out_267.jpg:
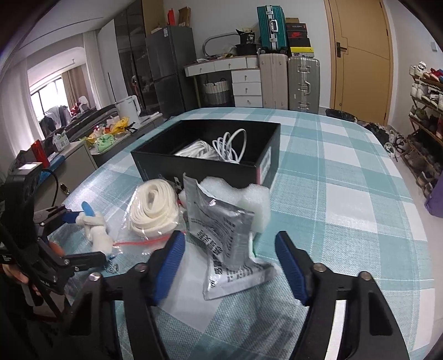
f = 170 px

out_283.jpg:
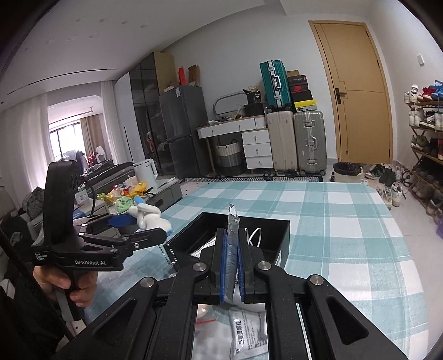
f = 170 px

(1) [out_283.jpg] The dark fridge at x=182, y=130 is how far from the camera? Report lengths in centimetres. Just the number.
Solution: 231.3
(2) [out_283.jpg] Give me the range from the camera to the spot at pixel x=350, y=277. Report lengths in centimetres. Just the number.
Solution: 19.4
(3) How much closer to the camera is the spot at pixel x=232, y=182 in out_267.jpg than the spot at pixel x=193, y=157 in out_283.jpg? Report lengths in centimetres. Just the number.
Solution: 225.4
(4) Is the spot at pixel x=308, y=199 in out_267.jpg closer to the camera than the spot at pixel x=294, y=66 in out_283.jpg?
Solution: yes
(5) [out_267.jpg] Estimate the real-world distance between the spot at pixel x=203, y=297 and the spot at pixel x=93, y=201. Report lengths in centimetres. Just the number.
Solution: 27.9
